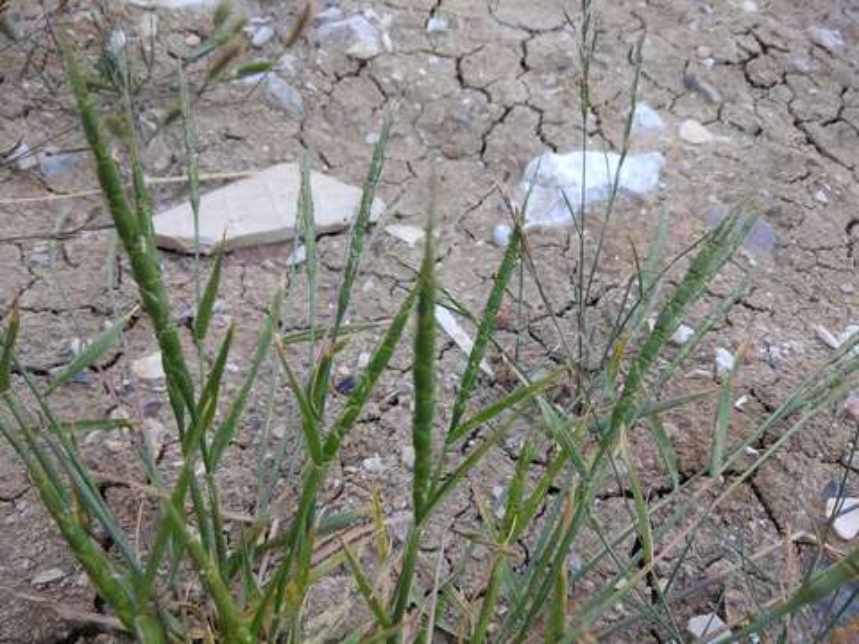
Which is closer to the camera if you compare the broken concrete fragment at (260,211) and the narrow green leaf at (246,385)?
The narrow green leaf is closer to the camera.
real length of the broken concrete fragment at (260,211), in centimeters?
That's around 9.7 centimeters.
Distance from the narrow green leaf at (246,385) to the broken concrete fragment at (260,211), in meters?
Somewhere around 0.231 meters.
